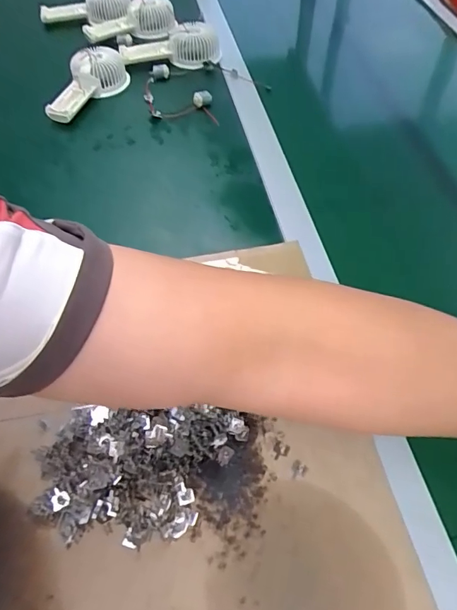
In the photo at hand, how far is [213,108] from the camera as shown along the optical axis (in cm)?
66.5

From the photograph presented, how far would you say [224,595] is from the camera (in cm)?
32.3

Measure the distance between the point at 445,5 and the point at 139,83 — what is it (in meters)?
0.643

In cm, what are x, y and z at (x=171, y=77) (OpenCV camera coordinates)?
(-9.2, -36.7, 72.2)

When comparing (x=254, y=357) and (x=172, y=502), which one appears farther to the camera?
(x=172, y=502)

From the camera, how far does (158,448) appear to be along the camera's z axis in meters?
0.362

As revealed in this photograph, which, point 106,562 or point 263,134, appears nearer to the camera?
point 106,562

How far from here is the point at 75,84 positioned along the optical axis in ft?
2.213

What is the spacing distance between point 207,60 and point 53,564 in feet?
2.359

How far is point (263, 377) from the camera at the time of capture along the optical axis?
265 millimetres

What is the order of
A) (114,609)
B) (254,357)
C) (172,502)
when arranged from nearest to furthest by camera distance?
(254,357) → (114,609) → (172,502)

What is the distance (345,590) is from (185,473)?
0.474ft

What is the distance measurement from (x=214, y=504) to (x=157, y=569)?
0.061m

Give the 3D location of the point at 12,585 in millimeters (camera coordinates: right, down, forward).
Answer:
(-157, 204, 327)

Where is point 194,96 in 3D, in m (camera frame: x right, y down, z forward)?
(-0.052, -0.312, 0.671)

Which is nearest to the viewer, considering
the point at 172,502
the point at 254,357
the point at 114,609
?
the point at 254,357

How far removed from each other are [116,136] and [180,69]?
18.6 centimetres

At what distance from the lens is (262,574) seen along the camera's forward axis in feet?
1.081

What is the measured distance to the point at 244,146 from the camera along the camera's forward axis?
609 mm

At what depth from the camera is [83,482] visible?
354 millimetres

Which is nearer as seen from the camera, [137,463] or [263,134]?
[137,463]

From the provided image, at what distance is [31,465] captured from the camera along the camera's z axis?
377mm

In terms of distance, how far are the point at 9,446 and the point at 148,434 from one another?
124 mm
